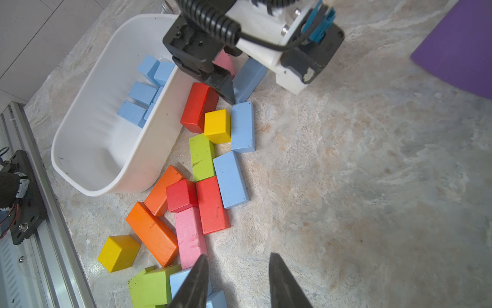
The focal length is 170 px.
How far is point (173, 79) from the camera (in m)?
0.214
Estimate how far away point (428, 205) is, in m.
0.158
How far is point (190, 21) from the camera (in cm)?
15.8
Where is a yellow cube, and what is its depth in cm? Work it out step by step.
Location: (116, 257)
Endpoints: (103, 246), (133, 260)
Size in the image = √((133 - 103)² + (260 - 246)²) = 33 px
True size ≈ 4.1 cm
Distance from the camera = focal length × true size / size in the image = 170 × 4.1 / 33 = 21.1 cm
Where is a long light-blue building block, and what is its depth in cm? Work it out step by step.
Location: (241, 110)
Endpoints: (242, 102), (243, 152)
Size in the image = √((243 - 242)² + (152 - 102)²) = 50 px
True size ≈ 6.4 cm
Distance from the camera = focal length × true size / size in the image = 170 × 6.4 / 50 = 21.8 cm
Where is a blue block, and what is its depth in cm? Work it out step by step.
Location: (228, 172)
Endpoints: (222, 154), (237, 205)
Size in the image = √((237 - 222)² + (205 - 154)²) = 53 px
True size ≈ 6.1 cm
Distance from the camera = focal length × true size / size in the image = 170 × 6.1 / 53 = 19.6 cm
